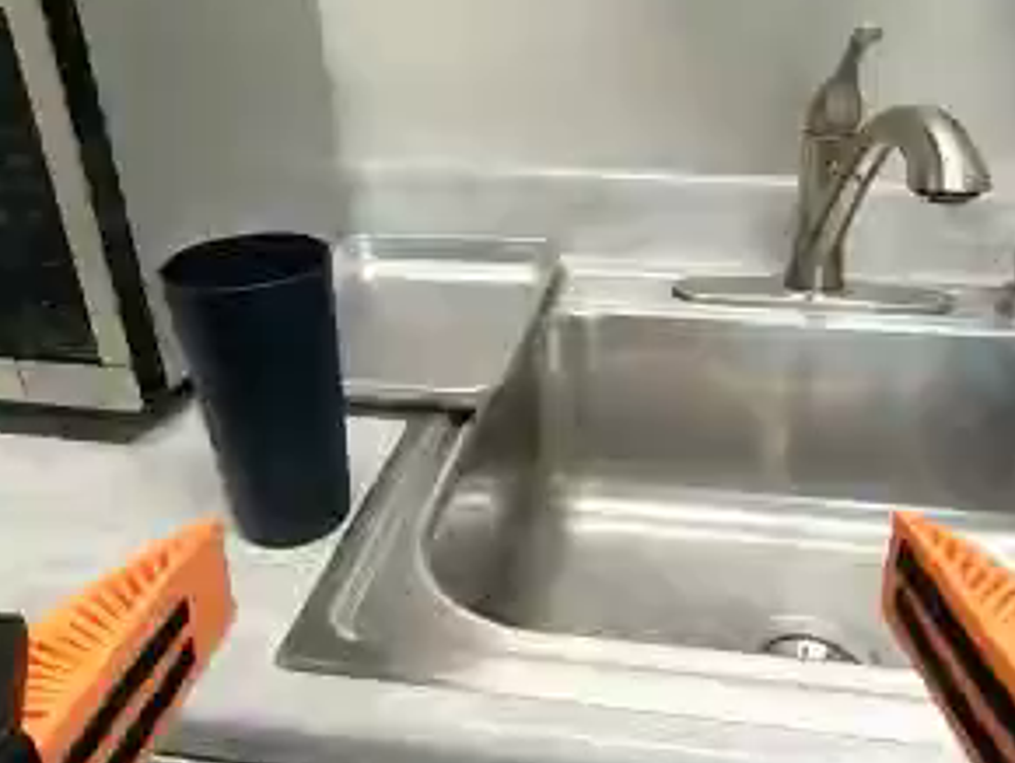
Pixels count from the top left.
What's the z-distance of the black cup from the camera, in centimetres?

41.5 cm

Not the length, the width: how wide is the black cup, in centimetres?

7.3 cm

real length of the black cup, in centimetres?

18.1 cm

